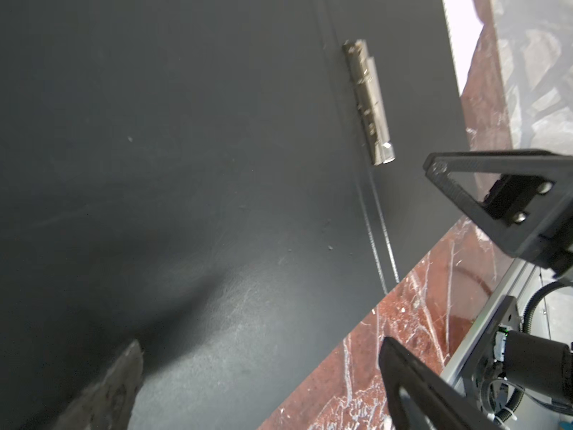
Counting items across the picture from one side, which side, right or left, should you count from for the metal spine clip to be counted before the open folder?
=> right
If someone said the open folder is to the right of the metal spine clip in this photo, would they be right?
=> no
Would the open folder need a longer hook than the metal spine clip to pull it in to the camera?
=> no
